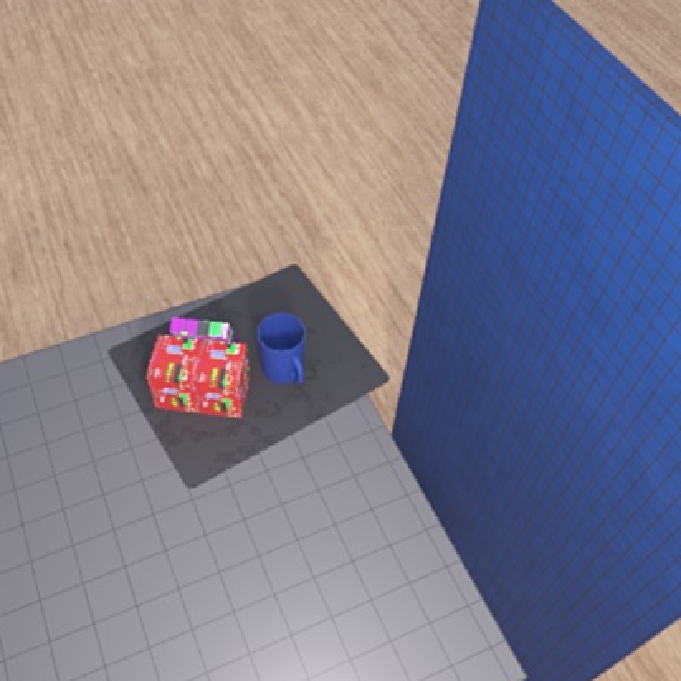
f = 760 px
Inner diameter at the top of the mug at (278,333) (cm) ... 7.0
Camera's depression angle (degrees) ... 54
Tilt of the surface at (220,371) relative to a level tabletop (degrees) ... 0
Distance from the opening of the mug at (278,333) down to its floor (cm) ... 8.6
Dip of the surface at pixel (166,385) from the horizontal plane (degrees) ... 89
